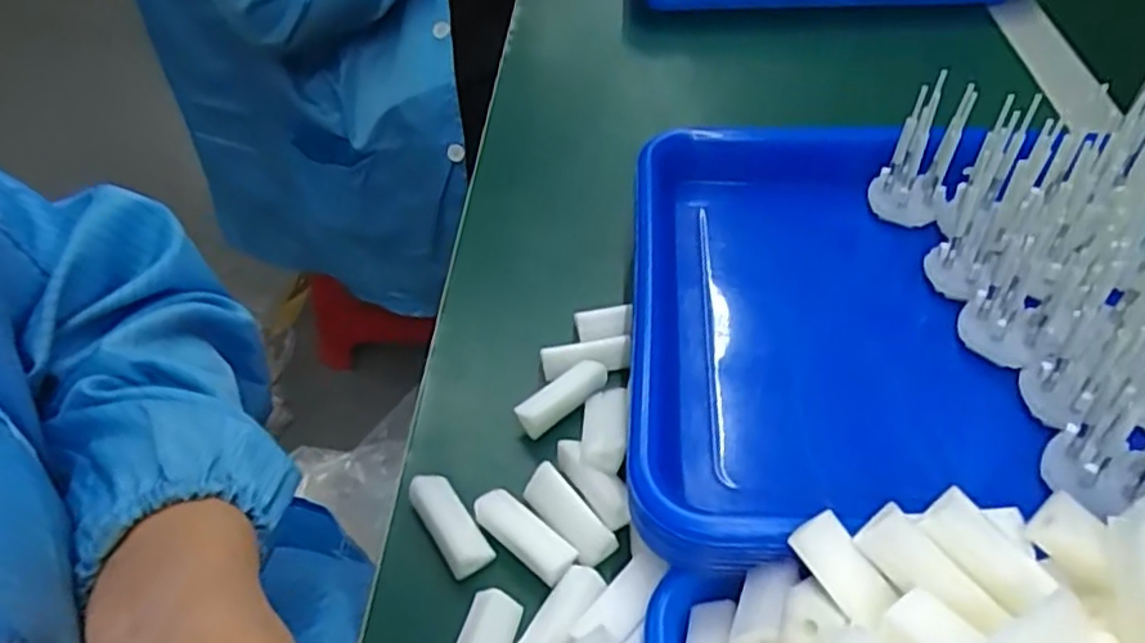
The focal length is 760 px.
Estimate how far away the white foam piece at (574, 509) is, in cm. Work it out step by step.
Edges: (531, 475), (605, 558)
Real size ~ 4.7 cm
Apparent size = sqrt((605 - 531)**2 + (558 - 475)**2) = 111 px
Depth = focal length * real size / apparent size = 760 * 4.7 / 111 = 32.2 cm
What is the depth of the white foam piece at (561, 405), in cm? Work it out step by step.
Edges: (521, 426), (605, 367)
Real size ~ 4.9 cm
Apparent size = sqrt((605 - 521)**2 + (426 - 367)**2) = 103 px
Depth = focal length * real size / apparent size = 760 * 4.9 / 103 = 36.2 cm
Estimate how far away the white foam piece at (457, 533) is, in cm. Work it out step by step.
Edges: (415, 476), (477, 571)
Real size ~ 4.8 cm
Apparent size = sqrt((477 - 415)**2 + (571 - 476)**2) = 113 px
Depth = focal length * real size / apparent size = 760 * 4.8 / 113 = 32.3 cm
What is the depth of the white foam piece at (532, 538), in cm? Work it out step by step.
Edges: (480, 496), (565, 571)
Real size ~ 4.8 cm
Apparent size = sqrt((565 - 480)**2 + (571 - 496)**2) = 113 px
Depth = focal length * real size / apparent size = 760 * 4.8 / 113 = 32.3 cm
